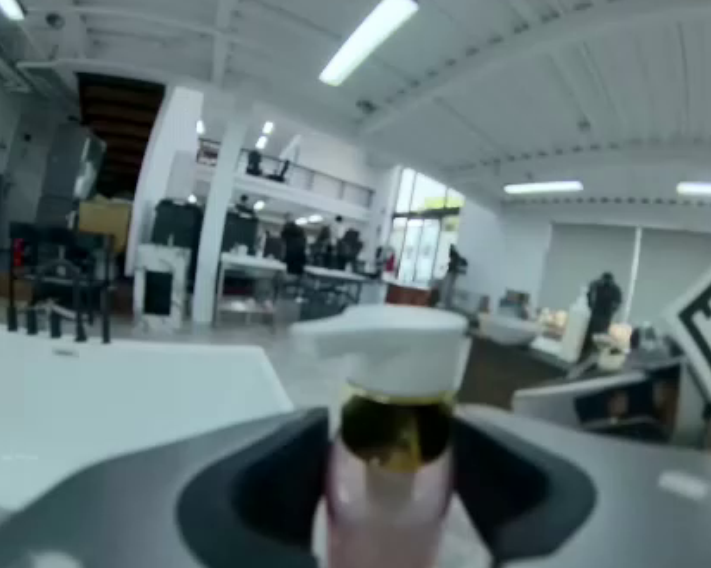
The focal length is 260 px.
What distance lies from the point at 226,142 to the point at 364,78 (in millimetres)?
1656

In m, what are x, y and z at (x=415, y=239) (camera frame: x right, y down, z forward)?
(1.710, -1.306, 7.288)

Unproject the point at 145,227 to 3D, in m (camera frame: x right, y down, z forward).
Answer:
(-2.555, -0.673, 2.713)

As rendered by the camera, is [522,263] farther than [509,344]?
Yes

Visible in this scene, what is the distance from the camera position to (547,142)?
244.2 cm

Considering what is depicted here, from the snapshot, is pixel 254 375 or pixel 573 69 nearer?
pixel 254 375

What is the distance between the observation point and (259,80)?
2.545 metres

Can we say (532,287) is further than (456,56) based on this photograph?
Yes

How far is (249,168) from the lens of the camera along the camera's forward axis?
7.776 metres

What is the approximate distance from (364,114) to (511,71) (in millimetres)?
1889

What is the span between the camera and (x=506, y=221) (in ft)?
17.120

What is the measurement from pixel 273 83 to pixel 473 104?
7.615ft

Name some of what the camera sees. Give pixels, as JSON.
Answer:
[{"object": "bathtub", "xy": [38, 392]}, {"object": "bottle", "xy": [389, 520]}]

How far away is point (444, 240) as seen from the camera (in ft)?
21.707

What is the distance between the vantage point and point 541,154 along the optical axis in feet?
9.108

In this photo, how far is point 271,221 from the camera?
28.404ft

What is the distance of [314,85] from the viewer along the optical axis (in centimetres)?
255.8

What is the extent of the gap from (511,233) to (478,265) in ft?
3.543
